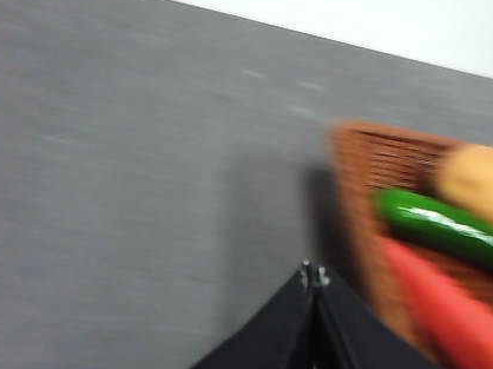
To center the carrot on the tool axis, the gripper moves 8.2cm to the right and 9.9cm down.
Taken left-right from the claw, the tan potato is located 11.5cm to the right.
In this image, the slim green vegetable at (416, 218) sits on the gripper's right.
